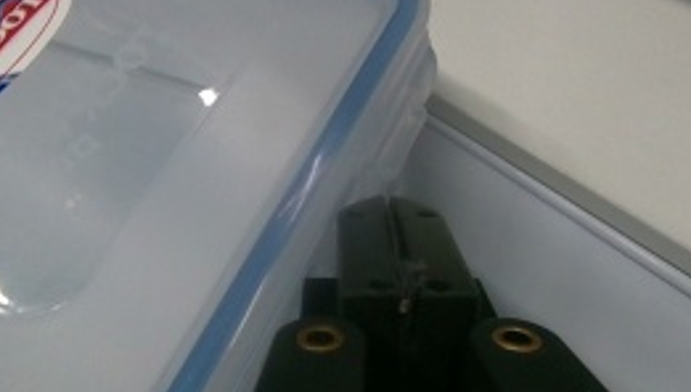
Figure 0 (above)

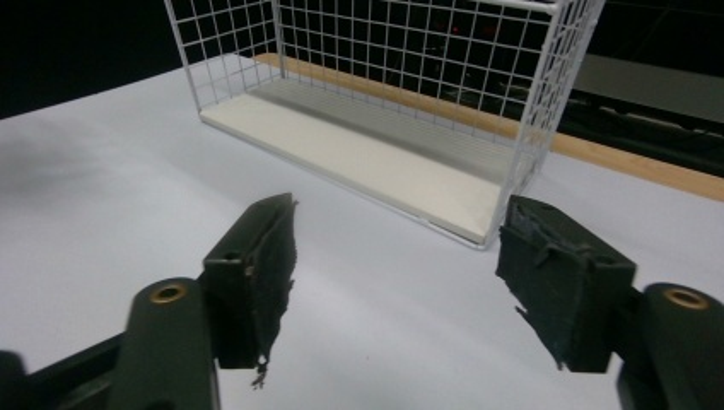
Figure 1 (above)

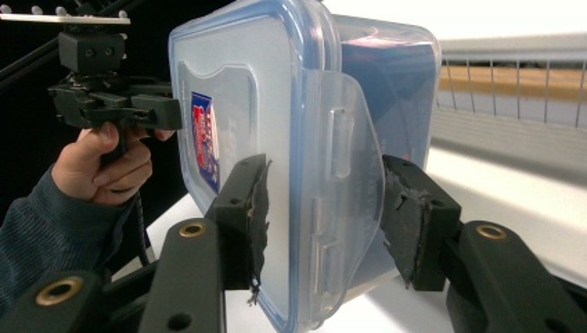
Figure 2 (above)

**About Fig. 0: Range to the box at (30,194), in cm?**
9.9

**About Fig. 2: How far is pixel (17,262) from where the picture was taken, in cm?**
30.1

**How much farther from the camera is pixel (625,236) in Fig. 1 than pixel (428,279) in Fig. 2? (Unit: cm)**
25.4

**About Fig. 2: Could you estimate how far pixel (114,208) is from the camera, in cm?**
33.2

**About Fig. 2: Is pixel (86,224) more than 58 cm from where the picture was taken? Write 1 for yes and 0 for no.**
0

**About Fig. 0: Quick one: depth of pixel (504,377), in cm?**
6.5

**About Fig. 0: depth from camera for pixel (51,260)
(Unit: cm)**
9.4

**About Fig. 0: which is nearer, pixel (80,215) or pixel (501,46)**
pixel (80,215)

